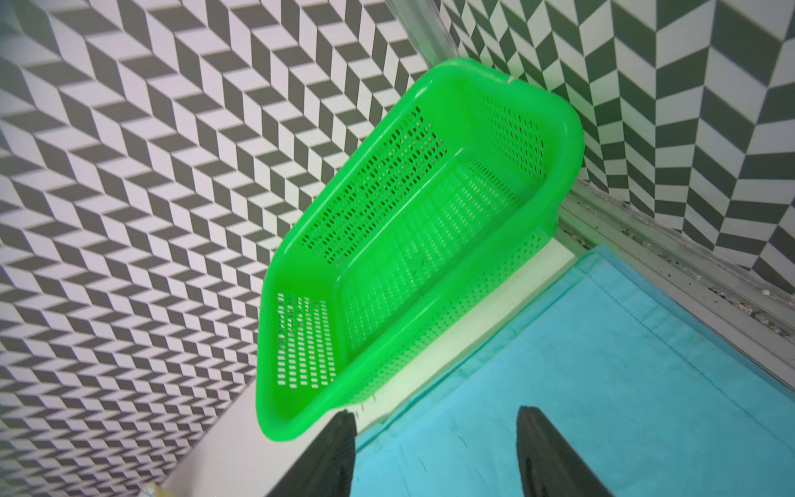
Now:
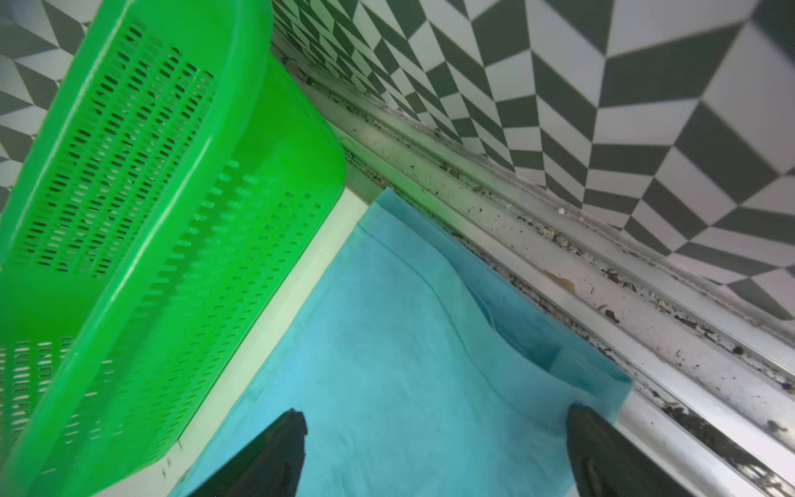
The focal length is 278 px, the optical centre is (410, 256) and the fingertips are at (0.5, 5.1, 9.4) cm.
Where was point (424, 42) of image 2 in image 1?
[675, 153]
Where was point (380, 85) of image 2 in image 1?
[583, 163]
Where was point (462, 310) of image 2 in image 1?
[697, 353]
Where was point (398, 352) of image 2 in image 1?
[606, 372]
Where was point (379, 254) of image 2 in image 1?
[593, 291]
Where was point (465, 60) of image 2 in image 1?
[718, 171]
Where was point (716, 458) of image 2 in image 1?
out of view
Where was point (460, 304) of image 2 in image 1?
[693, 347]
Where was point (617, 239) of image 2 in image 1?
out of view
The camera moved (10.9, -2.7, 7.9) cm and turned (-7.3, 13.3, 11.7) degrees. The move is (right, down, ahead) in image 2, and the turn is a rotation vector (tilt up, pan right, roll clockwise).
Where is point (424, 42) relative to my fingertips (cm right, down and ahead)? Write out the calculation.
Match in image 1: (675, 153)
Lens distortion: small
Corrected for the turn = (675, 153) rotated by (7.3, -13.3, -11.7) degrees = (559, 90)
Parallax in x = 559 - 424 = 135 px
Pixels from centre = 559 - 410 = 149 px
Depth = (focal length * move right - pixels from centre * move ahead) / parallax = (278 * 10.9 - 149 * 7.9) / 135 = (3030.2 - 1177.1) / 135 = 1853.1 / 135 = 13.7 cm
Right of the camera ~ 0.7 cm
Down from the camera ~ -9.8 cm
From the fingertips = (right, down, depth) - fingertips = (0.7, -9.8, 13.7) - (0.5, 5.1, 9.4) = (0.2, -14.9, 4.3) cm
Is that point where the fingertips would close? no
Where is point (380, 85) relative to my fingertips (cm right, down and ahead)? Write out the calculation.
Match in image 1: (583, 163)
Lens distortion: small
Corrected for the turn = (583, 163) rotated by (7.3, -13.3, -11.7) degrees = (487, 108)
Parallax in x = 487 - 380 = 107 px
Pixels from centre = 487 - 410 = 77 px
Depth = (focal length * move right - pixels from centre * move ahead) / parallax = (278 * 10.9 - 77 * 7.9) / 107 = (3030.2 - 608.3) / 107 = 2421.9 / 107 = 22.6 cm
Right of the camera ~ -2.4 cm
Down from the camera ~ -13.0 cm
From the fingertips = (right, down, depth) - fingertips = (-2.4, -13.0, 22.6) - (0.5, 5.1, 9.4) = (-2.9, -18.1, 13.2) cm
Is that point where the fingertips would close? no
